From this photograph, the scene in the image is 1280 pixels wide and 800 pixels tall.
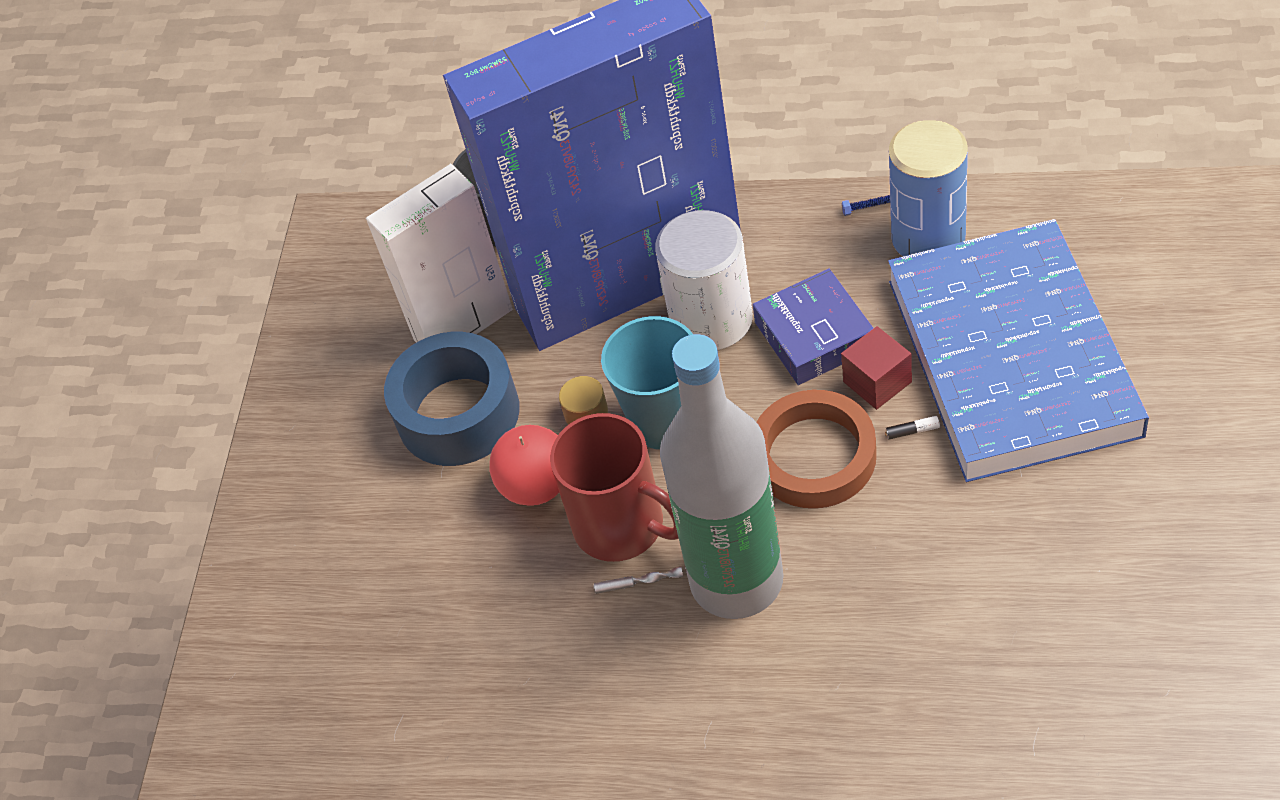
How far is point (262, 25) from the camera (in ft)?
9.964

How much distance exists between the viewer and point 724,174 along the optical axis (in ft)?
4.928

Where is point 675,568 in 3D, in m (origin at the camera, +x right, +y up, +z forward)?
(0.029, -0.136, 1.411)

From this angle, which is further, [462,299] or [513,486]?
[462,299]

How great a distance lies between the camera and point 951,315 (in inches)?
58.71

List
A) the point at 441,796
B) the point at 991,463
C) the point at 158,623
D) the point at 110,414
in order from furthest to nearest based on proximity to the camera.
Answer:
the point at 110,414 > the point at 158,623 > the point at 991,463 > the point at 441,796

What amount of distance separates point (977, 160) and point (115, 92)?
4.776 ft

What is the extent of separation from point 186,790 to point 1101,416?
782 mm

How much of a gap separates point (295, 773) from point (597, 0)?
1876mm

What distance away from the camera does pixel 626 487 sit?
1352 millimetres

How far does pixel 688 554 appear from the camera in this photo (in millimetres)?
1331

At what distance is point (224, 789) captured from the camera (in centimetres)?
135.9

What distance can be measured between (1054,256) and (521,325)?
1.558 feet

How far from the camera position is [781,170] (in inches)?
105.35

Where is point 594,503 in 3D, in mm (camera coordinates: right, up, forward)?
(-35, -80, 1358)

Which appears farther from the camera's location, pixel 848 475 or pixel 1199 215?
pixel 1199 215

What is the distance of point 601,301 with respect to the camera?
155.4 centimetres
